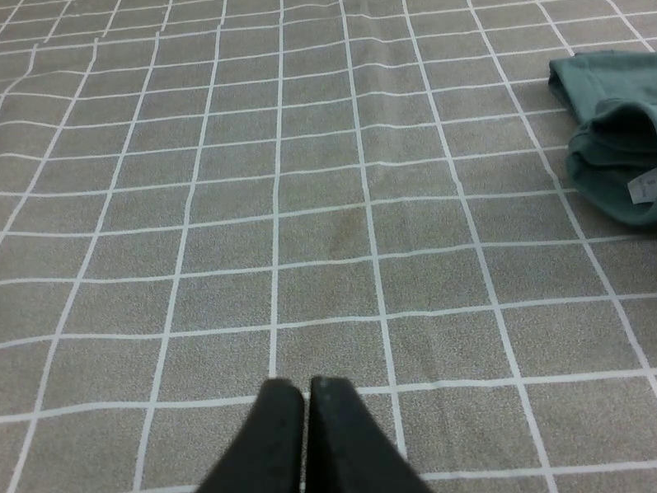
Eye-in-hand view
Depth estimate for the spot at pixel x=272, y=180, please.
Roughly 410 mm.
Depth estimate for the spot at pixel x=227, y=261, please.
Roughly 359 mm.
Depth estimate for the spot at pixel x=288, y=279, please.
Roughly 346 mm.
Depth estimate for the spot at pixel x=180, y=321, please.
Roughly 330 mm.
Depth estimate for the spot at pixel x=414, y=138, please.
Roughly 432 mm.
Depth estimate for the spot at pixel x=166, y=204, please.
Roughly 401 mm.
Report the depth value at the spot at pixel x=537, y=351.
Roughly 301 mm.
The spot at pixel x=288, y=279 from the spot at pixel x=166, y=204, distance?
Roughly 96 mm.
